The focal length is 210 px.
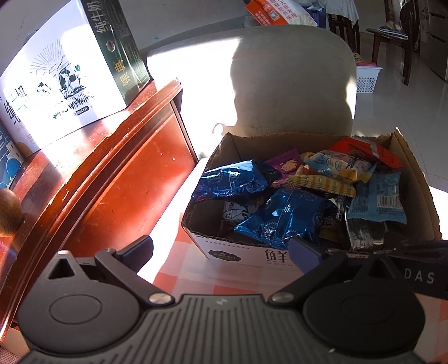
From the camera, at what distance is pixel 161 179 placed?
1.155 ft

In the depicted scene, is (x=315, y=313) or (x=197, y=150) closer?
(x=315, y=313)

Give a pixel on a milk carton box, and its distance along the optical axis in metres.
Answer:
(58, 75), 0.209 metres

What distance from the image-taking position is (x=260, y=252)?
0.208 meters

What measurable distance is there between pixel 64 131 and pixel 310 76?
0.413 meters

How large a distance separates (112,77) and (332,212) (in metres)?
0.333

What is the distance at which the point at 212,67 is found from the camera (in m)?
0.291

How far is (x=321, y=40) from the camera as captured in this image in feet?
0.661

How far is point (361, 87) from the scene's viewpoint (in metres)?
1.023

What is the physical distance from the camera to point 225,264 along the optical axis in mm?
263

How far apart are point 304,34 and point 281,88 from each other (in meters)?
0.094

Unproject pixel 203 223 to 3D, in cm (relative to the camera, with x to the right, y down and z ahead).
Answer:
(-2.2, 4.4, 25.3)

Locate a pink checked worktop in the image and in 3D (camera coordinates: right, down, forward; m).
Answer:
(201,275), at (-0.025, 0.116, 0.261)

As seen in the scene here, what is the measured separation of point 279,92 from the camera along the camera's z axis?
0.280 metres

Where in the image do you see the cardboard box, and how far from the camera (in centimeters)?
[240,253], 22.5 centimeters

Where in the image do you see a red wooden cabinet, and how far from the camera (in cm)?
(93, 174), 21.1 cm

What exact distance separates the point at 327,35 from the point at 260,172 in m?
0.218

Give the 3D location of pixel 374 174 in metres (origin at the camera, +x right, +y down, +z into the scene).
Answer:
(0.188, -0.018, 0.204)

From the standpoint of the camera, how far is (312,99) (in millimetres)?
267

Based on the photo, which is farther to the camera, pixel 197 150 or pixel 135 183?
pixel 197 150

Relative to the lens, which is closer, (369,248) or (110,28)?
(369,248)
